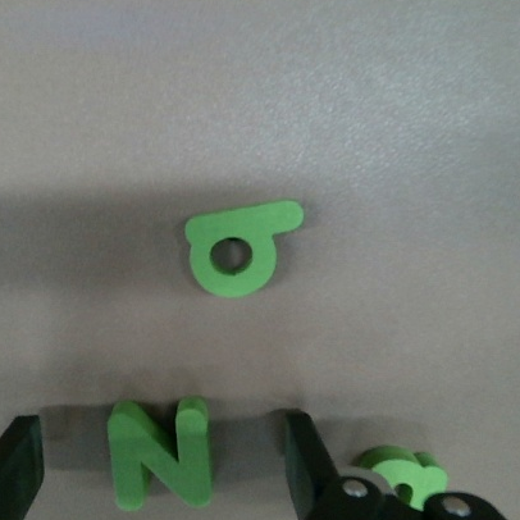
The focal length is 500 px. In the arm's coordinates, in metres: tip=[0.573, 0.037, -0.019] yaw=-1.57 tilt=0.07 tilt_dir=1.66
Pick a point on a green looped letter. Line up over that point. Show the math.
Green looped letter: pixel (254, 224)
Where the gripper would land: (163, 429)
Gap right in the image ≈ 0.029 m
Gap up in the image ≈ 0.069 m
Image right, in the arm's axes = (cos(yaw), sin(yaw)) = (cos(-1.57), sin(-1.57)) = (0.001, -1.000)
Image up, in the arm's axes = (-sin(yaw), cos(yaw)) = (1.000, 0.001)
Move = gap right · image right + gap up · image up = 0.029 · (0.001, -1.000) + 0.069 · (1.000, 0.001) = (0.069, -0.029) m
New position = tip + move = (0.573, 0.037) + (0.069, -0.029) = (0.642, 0.008) m
Distance to move = √(0.069² + (-0.029)²) = 0.075 m
Lined up to begin with (within 0.02 m)? 0.075 ≥ 0.02, so no
